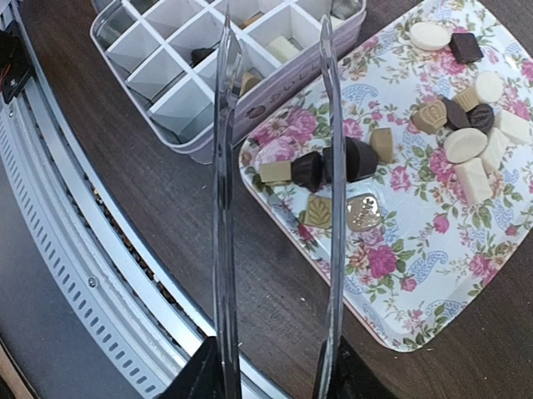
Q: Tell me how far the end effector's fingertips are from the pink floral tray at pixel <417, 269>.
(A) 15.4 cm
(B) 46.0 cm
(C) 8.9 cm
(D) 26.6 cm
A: A
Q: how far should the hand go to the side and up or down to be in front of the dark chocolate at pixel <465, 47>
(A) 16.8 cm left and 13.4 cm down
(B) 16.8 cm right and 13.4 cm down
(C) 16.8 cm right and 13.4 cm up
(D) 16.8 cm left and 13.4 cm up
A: C
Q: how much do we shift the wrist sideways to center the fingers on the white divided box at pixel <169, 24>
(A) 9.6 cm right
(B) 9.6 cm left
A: B
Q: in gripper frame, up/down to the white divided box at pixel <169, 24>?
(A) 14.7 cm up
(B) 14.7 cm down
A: A
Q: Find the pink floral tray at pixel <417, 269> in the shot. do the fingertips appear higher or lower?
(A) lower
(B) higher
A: A
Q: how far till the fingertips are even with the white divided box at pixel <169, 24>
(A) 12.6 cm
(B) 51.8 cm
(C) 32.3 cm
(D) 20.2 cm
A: D
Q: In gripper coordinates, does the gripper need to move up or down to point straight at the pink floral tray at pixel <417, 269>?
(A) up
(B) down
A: B
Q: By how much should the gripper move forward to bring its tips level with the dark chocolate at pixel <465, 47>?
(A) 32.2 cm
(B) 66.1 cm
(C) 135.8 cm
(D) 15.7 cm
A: D
